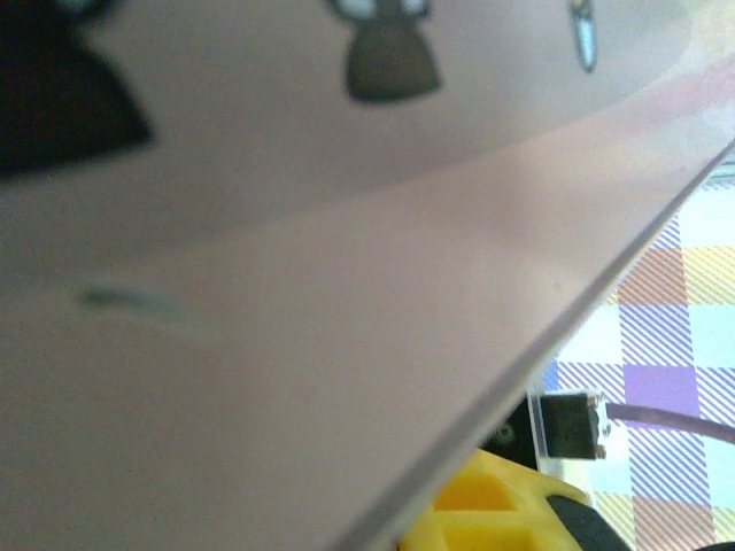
> What's the z-distance of the surface at (593, 327) from the camera? Roughly is fine. Tell me briefly.
Around 68 centimetres.
> Depth of the surface at (689, 400) from the viewer? Roughly is fine. Tell me briefly.
Estimated at 61 centimetres.
> How far off is the surface at (556, 458) from whoever took this picture? Roughly is fine. Tell me briefly.
Close to 16 centimetres.
> How do the surface at (601, 328) and the surface at (495, 519) compare, which is closer to the camera? Tell me briefly.
The surface at (495, 519), I think.
> Depth to the surface at (664, 522), please. Roughly is fine. Answer in a sentence.
Its depth is about 59 centimetres.
> Find the depth of the surface at (588, 363). Roughly is fine. Answer in a sentence.
The camera is 67 centimetres from the surface at (588, 363).
